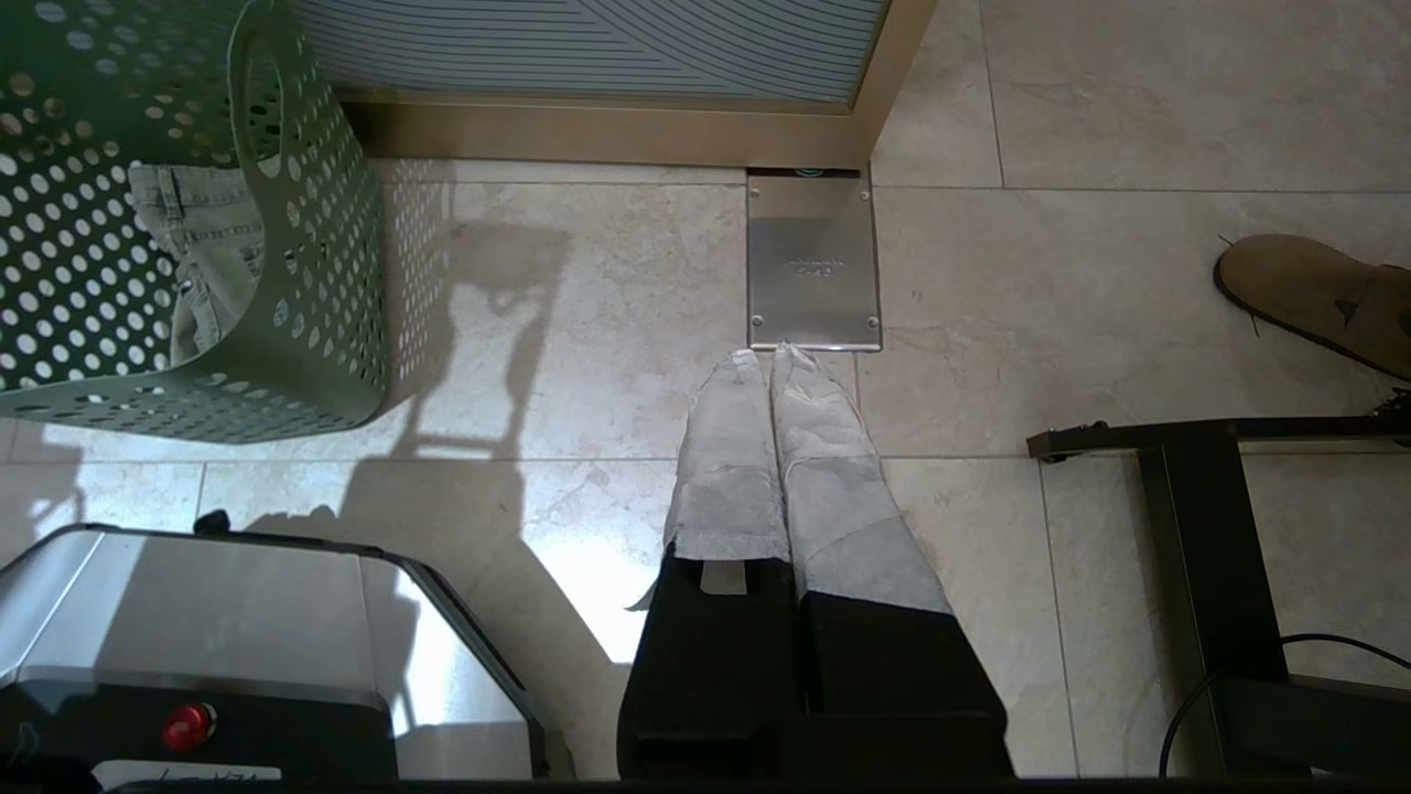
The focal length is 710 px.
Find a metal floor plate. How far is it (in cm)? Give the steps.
Position in the image: (815, 260)
Edges: (747, 262), (876, 262)
Size in the image = 876 - 747 = 129 px
Real size ≈ 14.6 cm
Distance from the camera = focal length * real size / size in the image = 710 * 14.6 / 129 = 80.4 cm
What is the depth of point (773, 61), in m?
0.68
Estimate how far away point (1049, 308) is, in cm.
78.0
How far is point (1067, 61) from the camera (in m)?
0.86
